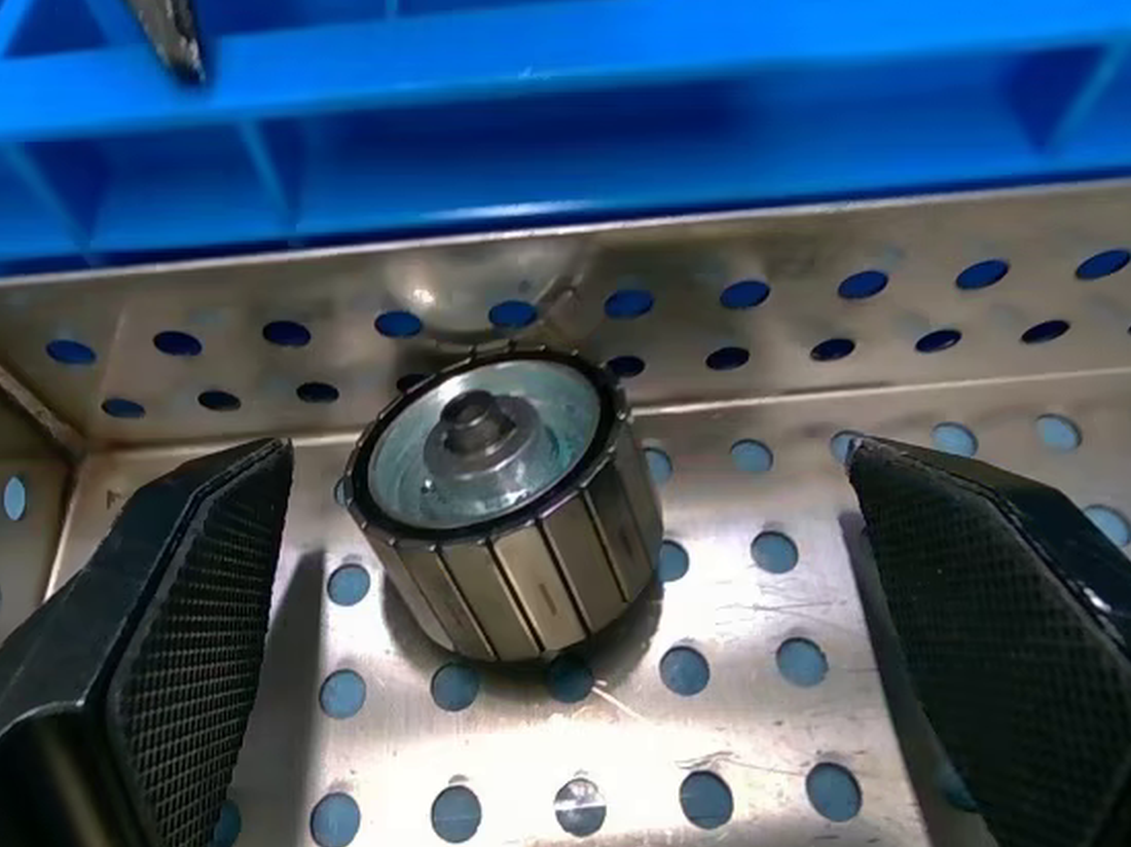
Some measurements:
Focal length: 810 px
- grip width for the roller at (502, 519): 3.2 cm.
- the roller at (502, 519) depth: 8.4 cm.
